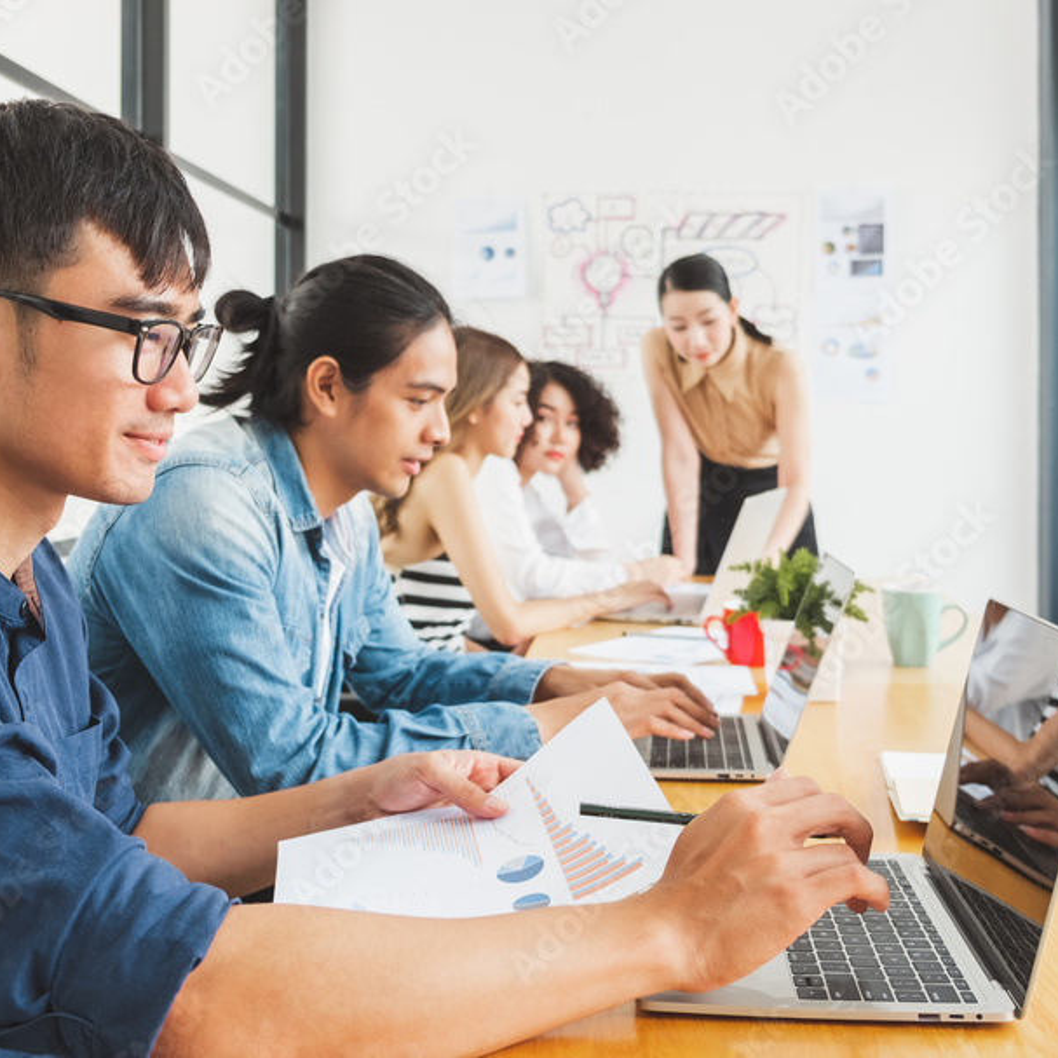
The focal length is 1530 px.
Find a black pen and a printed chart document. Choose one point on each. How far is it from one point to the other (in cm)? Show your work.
Black pen: at (635, 814), depth ≈ 93.2 cm
Printed chart document: at (502, 844), depth ≈ 92.1 cm
Gap in the image plane ≈ 8.2 cm
Depth gap = 93.2 - 92.1 = 1.1 cm
Straight-line distance = sqrt(gap in the image plane^2 + depth gap^2) = sqrt(8.2^2 + 1.1^2) = 8.3 cm
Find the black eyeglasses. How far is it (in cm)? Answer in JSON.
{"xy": [145, 330], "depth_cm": 82.9}
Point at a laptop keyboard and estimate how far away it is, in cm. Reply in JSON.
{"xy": [877, 952], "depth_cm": 81.1}
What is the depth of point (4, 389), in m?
0.808
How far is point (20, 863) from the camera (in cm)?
65.6
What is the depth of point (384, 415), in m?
1.355
